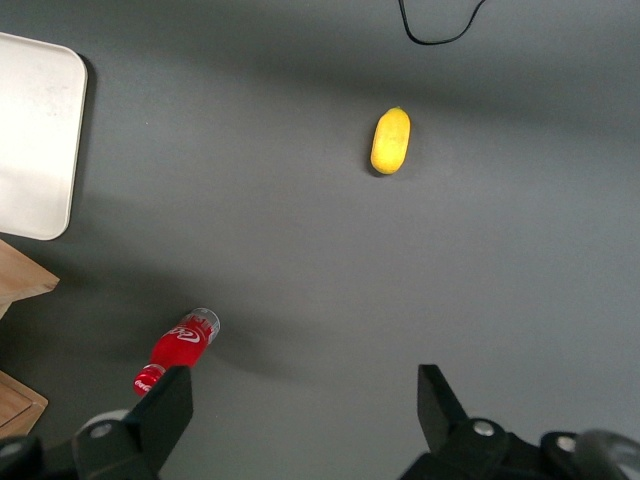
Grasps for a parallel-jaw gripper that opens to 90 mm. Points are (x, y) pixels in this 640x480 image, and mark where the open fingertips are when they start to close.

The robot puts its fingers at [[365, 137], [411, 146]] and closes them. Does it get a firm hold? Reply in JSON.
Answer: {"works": true}

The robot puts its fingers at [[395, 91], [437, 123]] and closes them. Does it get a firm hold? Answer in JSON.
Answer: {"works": false, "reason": "misses"}

